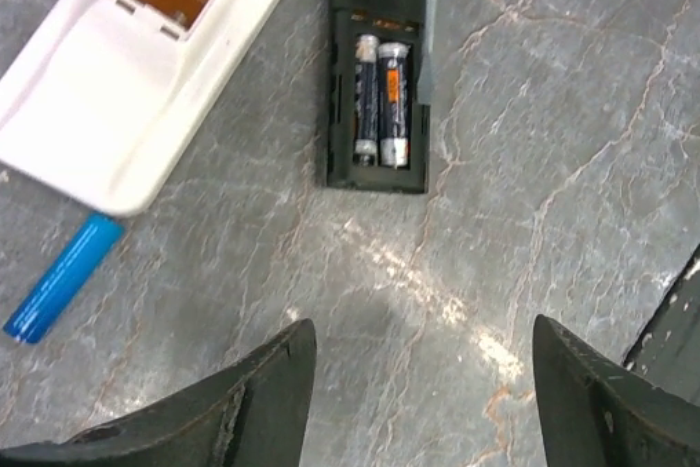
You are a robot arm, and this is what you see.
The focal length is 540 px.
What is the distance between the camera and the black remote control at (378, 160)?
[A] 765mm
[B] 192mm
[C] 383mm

[B] 192mm

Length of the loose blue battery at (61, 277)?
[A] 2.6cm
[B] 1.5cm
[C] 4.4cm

[C] 4.4cm

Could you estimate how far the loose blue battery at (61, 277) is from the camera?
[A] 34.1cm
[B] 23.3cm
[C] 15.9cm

[C] 15.9cm

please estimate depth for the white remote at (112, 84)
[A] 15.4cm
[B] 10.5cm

[A] 15.4cm

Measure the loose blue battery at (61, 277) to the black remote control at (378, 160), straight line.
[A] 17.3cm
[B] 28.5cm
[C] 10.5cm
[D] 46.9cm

[C] 10.5cm

